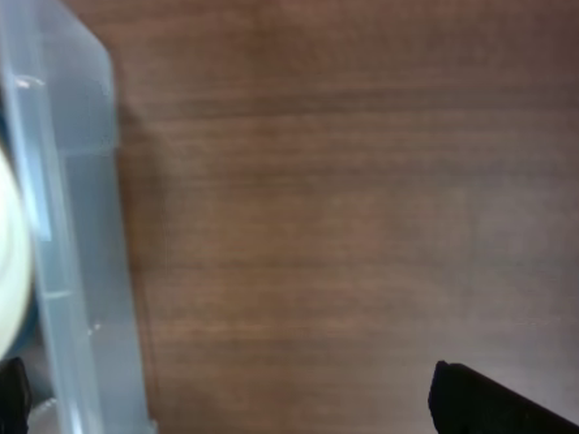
Prompt: depth from camera for the container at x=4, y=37
Response: About 14.6 cm.

Prompt: what sideways move puts the gripper in line with the container?
Response: 8.3 cm left.

Prompt: Along the hand's up/down axis, how far is the container from the gripper's pointing line?
Response: 7.0 cm up.

